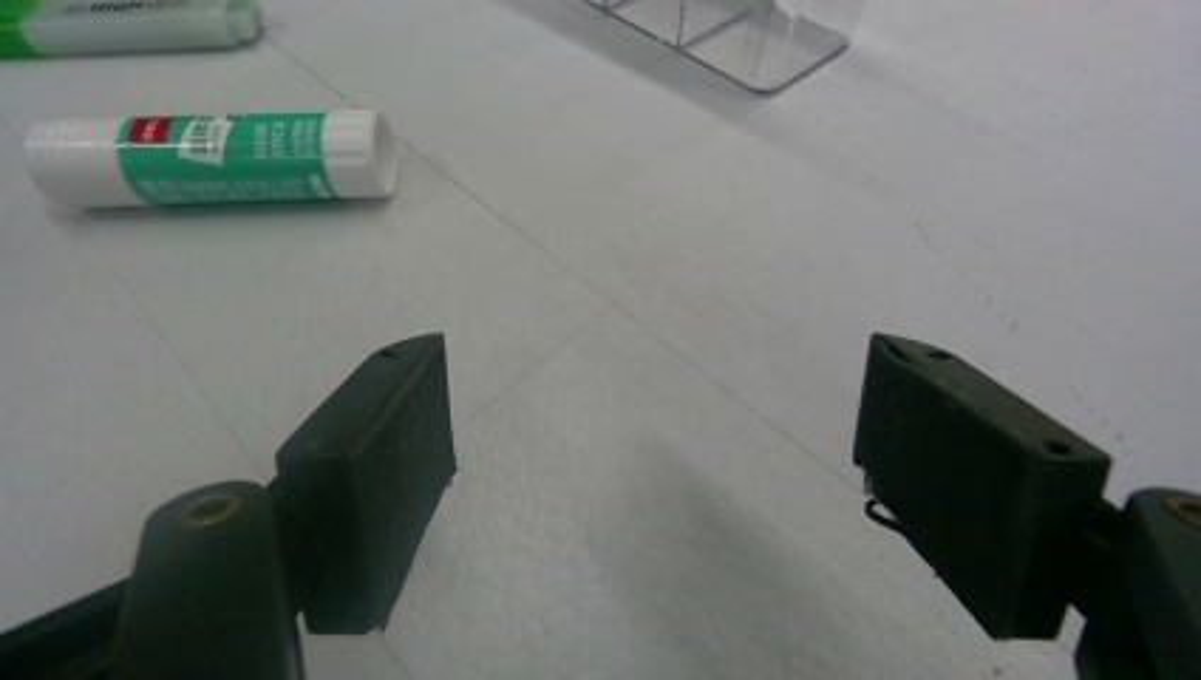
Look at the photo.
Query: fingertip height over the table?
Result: Around 3.5 centimetres
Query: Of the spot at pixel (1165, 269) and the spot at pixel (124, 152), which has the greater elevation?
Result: The spot at pixel (124, 152)
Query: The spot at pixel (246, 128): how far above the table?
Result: Around 2.5 centimetres
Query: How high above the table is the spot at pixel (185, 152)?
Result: Around 2.2 centimetres
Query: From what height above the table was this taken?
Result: Around 13.2 centimetres
